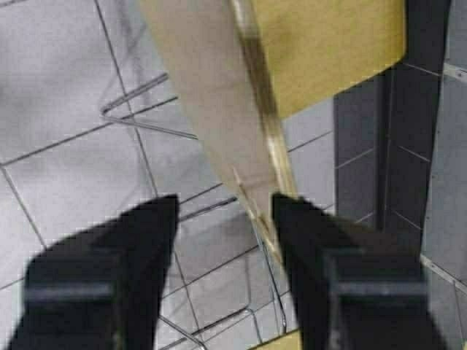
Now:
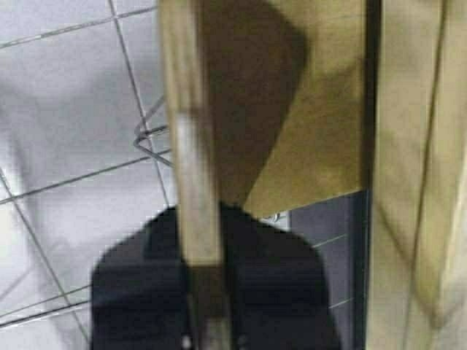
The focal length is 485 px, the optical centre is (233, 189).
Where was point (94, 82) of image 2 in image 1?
out of view
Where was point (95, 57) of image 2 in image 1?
out of view
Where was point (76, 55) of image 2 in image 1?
out of view
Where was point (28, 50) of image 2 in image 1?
out of view
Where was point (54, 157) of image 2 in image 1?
[96, 72]
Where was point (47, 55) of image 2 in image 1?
out of view
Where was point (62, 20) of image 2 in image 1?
out of view
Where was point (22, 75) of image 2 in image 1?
out of view
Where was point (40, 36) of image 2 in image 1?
out of view
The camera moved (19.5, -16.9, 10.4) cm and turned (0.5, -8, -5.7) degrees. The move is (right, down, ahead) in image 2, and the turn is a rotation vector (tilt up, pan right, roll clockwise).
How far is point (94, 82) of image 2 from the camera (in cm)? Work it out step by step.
Match in image 1: out of view, so can't triangulate
Estimated depth ≈ 76.9 cm
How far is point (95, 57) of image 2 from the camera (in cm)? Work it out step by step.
Match in image 1: out of view, so can't triangulate
Estimated depth ≈ 75.4 cm
